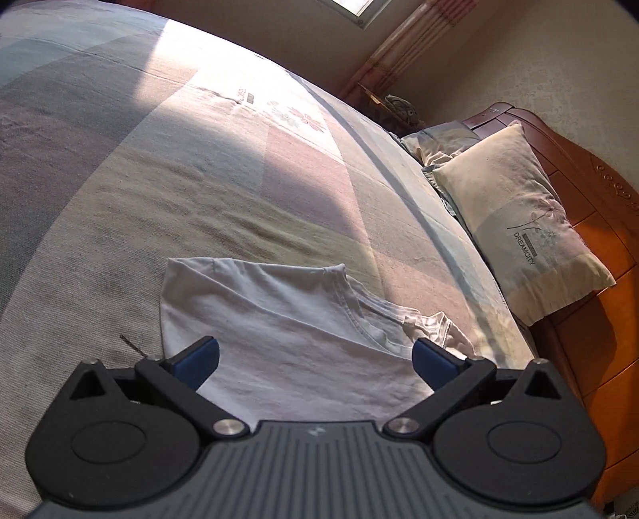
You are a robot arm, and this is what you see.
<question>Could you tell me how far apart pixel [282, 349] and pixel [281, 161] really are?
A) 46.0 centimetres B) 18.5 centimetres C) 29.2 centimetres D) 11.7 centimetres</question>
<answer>C</answer>
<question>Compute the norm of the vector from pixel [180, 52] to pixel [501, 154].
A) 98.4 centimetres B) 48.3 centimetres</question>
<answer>A</answer>
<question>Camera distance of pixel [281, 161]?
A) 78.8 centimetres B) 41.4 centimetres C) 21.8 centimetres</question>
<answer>B</answer>
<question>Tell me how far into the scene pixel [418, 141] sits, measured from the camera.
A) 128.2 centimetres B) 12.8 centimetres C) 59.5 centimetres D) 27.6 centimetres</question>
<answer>A</answer>
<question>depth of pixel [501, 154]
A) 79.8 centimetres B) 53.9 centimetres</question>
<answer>A</answer>
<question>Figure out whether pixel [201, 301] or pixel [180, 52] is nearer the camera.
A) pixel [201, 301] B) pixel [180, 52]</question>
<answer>A</answer>
